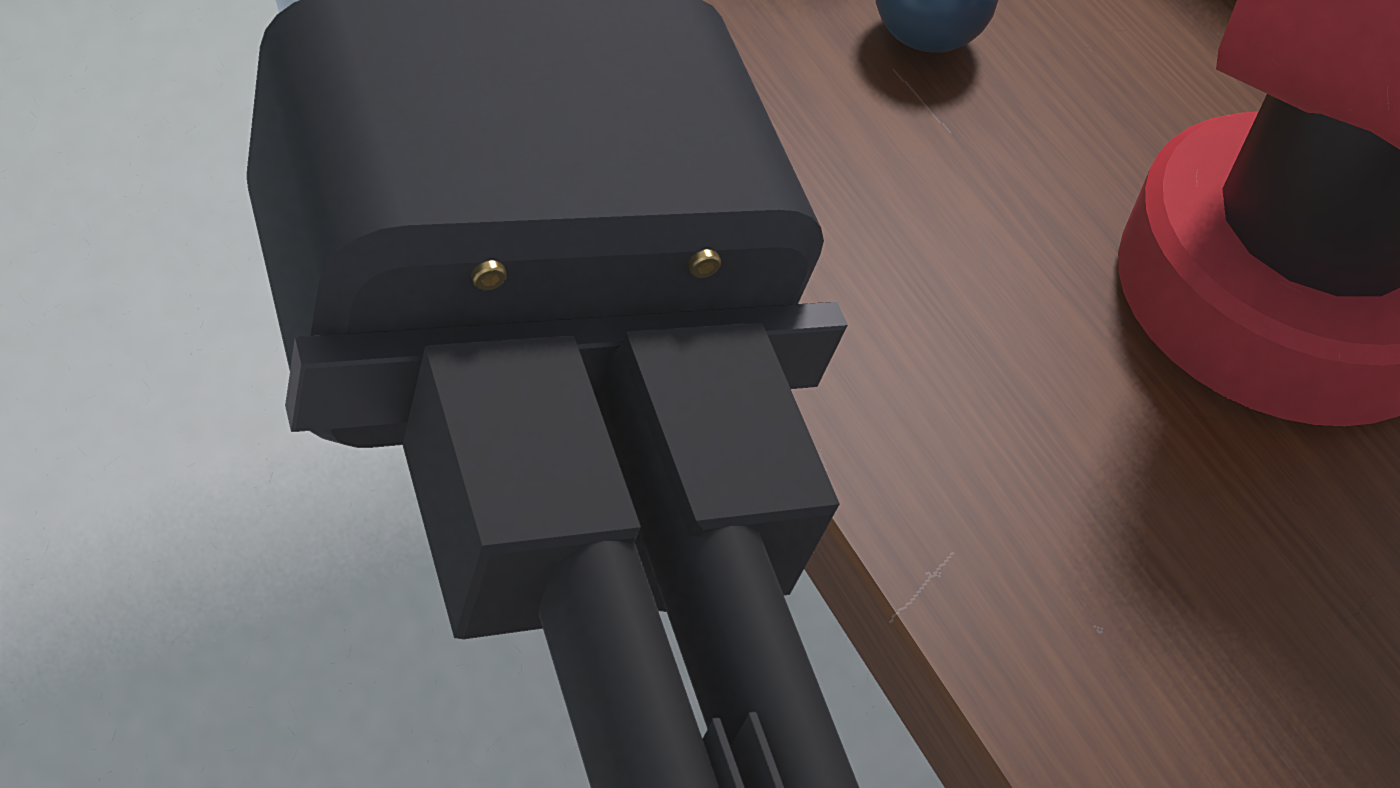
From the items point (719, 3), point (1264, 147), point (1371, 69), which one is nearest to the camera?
point (1371, 69)

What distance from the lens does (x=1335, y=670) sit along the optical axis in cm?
46.4

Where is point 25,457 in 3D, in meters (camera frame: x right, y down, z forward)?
(-0.599, 0.056, 1.584)

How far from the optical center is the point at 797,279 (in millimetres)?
282

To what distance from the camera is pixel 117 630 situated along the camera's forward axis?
1484 millimetres

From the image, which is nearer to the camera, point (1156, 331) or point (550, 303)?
point (550, 303)

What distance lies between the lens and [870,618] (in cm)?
46.8

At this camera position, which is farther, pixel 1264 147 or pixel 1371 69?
pixel 1264 147

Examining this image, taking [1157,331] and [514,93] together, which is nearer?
[514,93]

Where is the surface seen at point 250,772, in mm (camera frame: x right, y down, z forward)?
(-357, 301, 1417)

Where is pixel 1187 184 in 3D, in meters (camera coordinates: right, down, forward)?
(0.144, -0.062, 0.526)

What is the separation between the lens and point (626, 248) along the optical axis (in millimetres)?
264

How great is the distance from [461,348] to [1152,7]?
450 mm

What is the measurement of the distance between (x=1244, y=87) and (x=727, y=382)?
16.08 inches

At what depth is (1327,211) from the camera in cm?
48.4

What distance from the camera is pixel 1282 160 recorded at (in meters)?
0.489

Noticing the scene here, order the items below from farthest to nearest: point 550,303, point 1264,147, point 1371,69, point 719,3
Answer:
point 719,3
point 1264,147
point 1371,69
point 550,303

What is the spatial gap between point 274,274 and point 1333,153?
0.305 m

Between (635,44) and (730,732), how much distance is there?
0.115 m

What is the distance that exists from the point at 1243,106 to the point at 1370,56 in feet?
0.565

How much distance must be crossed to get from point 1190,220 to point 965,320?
7.1 cm

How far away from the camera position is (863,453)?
49.1cm

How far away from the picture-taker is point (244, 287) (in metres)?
1.743
